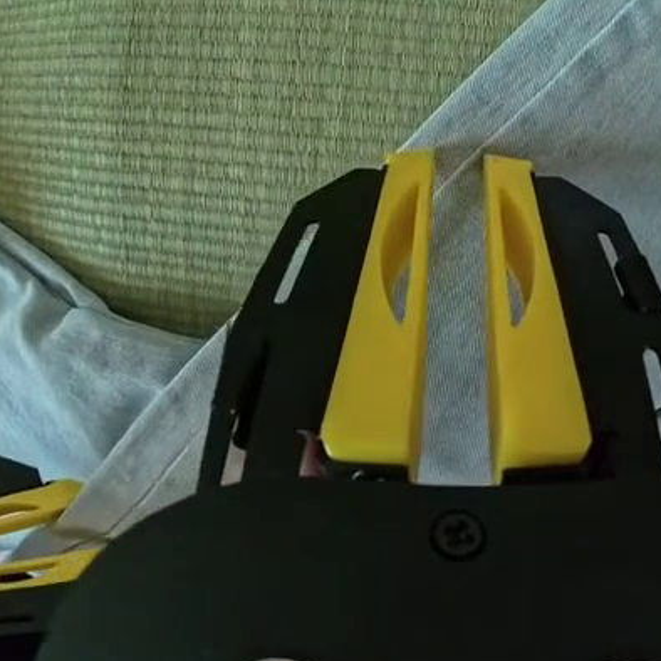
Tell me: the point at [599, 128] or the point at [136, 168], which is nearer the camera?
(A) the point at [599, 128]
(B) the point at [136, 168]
(A) the point at [599, 128]
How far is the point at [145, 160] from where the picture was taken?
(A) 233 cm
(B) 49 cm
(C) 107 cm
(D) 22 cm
(D) 22 cm
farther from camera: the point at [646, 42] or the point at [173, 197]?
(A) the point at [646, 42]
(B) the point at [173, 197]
(B) the point at [173, 197]
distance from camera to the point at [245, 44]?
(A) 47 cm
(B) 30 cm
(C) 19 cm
(C) 19 cm
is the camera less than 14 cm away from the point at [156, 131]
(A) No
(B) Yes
(A) No
